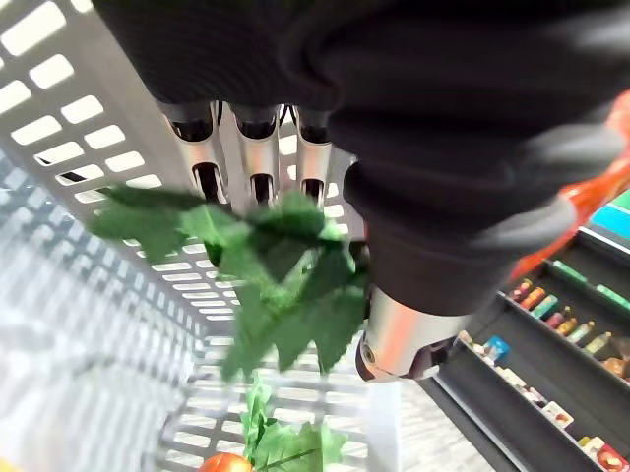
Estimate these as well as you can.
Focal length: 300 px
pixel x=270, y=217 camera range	157 millimetres
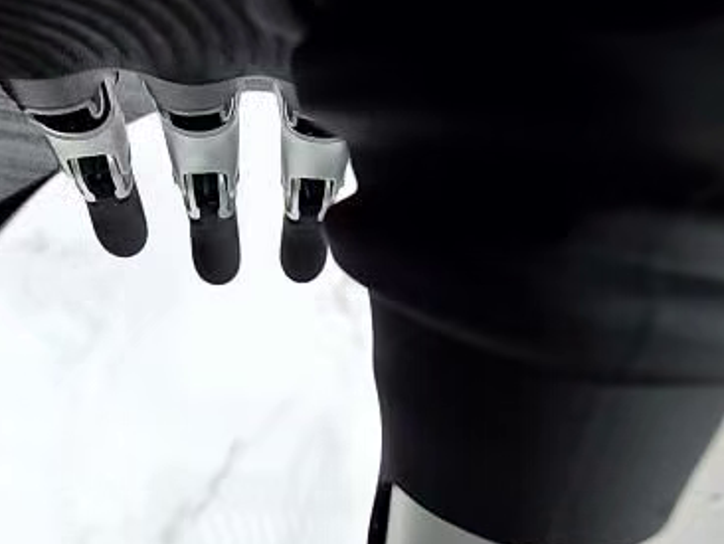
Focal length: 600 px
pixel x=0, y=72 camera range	98 millimetres
